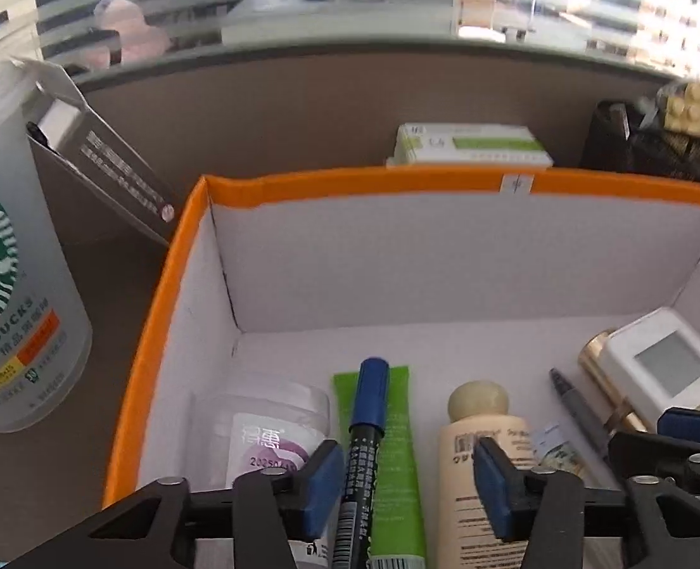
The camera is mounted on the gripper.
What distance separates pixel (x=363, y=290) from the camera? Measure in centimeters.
About 24.7 cm.
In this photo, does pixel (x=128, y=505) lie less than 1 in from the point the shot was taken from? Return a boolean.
False
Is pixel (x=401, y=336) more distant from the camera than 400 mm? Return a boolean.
False
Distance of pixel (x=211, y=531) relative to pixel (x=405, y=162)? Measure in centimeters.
About 25.0 cm.
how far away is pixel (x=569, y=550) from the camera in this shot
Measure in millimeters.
About 61 mm.
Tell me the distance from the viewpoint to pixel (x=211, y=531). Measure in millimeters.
About 86 mm.
